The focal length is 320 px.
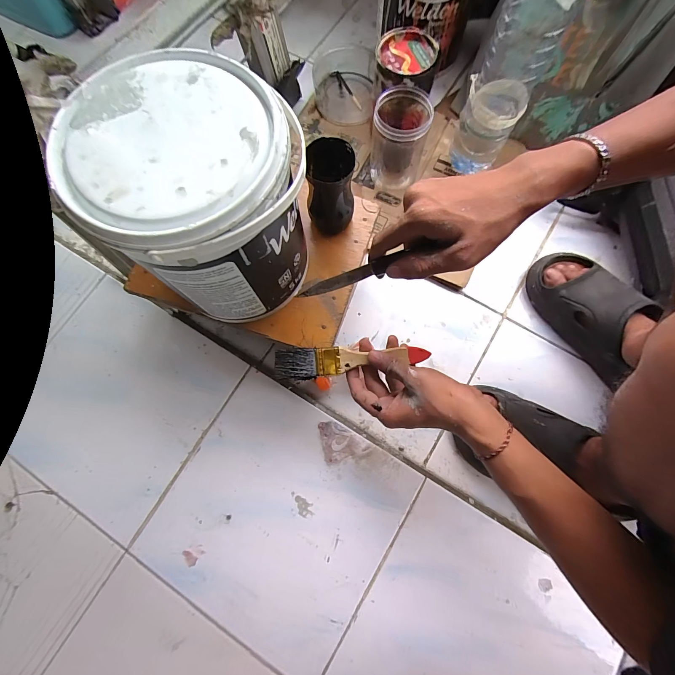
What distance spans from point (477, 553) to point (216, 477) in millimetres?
369

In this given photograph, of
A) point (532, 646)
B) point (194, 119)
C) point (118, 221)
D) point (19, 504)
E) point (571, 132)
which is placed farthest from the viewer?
point (571, 132)

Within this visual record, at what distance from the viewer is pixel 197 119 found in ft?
0.786

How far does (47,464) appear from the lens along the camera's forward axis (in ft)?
1.488

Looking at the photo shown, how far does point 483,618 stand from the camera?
407 millimetres

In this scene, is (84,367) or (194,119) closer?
(194,119)

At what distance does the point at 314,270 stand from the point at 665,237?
524mm

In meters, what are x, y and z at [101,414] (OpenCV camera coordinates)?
(-0.352, 0.116, 0.473)

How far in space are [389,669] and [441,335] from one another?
45.3 cm

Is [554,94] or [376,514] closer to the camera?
[376,514]

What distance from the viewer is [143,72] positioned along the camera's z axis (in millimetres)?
248

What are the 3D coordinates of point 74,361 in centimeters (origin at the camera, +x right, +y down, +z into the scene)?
(-40.5, 3.7, 48.7)

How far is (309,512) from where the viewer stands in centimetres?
43.6

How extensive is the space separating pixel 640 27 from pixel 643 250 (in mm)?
283

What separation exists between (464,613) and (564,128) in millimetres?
763

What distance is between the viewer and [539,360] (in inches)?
20.10

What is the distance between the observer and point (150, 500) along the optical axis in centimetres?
44.2

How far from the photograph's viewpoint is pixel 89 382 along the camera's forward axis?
0.481 meters

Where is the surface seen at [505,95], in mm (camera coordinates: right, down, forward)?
(272, -392, 511)

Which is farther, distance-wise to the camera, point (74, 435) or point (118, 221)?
point (74, 435)

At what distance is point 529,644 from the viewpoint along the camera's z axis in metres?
0.397

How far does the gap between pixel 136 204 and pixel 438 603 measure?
21.75 inches

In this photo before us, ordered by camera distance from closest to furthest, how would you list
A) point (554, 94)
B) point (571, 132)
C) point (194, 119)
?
point (194, 119)
point (554, 94)
point (571, 132)
